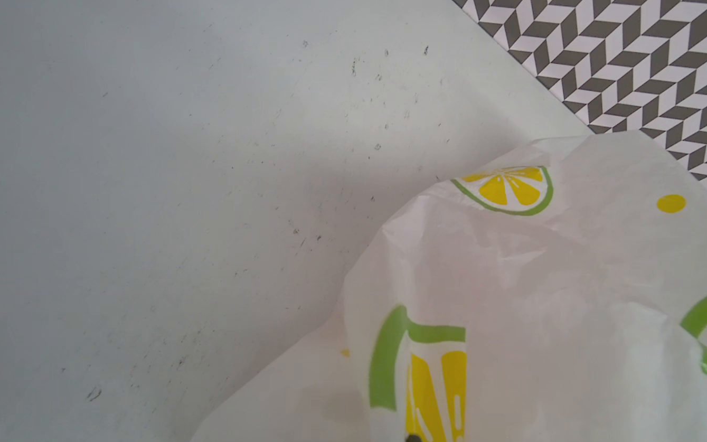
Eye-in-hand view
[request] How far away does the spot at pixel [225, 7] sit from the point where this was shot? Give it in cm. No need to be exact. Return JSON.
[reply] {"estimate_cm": 27}
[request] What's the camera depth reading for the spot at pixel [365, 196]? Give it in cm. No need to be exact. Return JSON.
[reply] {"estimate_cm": 26}
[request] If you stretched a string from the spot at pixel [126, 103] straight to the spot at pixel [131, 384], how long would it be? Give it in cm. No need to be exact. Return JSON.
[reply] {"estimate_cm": 14}
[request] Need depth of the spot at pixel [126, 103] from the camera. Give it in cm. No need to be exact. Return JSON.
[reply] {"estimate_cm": 22}
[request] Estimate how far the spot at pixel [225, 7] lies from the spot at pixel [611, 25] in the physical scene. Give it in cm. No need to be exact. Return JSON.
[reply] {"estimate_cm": 39}
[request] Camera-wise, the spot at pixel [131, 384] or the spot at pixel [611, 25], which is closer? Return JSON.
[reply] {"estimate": "spot at pixel [131, 384]"}
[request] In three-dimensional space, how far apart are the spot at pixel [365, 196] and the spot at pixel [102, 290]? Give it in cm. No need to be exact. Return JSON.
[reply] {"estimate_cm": 16}
